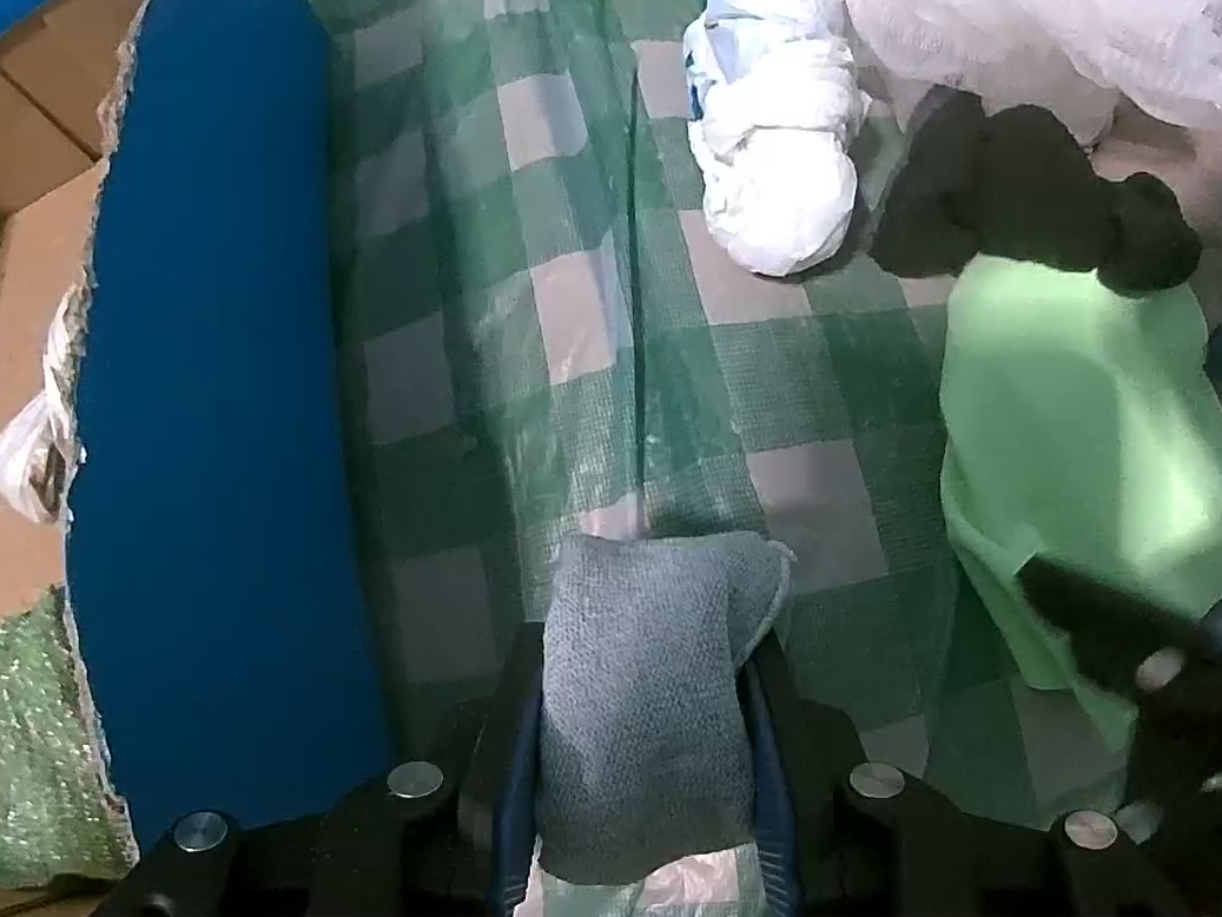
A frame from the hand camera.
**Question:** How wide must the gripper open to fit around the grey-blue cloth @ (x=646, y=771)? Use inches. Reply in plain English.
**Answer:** The grey-blue cloth @ (x=646, y=771) is approximately 1.0 in in width.

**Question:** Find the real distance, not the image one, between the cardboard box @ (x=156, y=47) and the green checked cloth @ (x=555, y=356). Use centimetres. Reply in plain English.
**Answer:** The estimated distance from the green checked cloth @ (x=555, y=356) to the cardboard box @ (x=156, y=47) is 12.5 cm.

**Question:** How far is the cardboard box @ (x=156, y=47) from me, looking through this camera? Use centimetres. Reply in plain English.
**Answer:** The z-distance from the camera to the cardboard box @ (x=156, y=47) is 10.7 cm.

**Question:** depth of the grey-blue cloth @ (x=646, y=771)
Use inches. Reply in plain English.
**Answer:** Seen from the camera, the grey-blue cloth @ (x=646, y=771) lies at a depth of 3.4 in.

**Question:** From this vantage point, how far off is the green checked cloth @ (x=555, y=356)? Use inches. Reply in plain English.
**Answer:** The range from the camera to the green checked cloth @ (x=555, y=356) is 7.3 in.

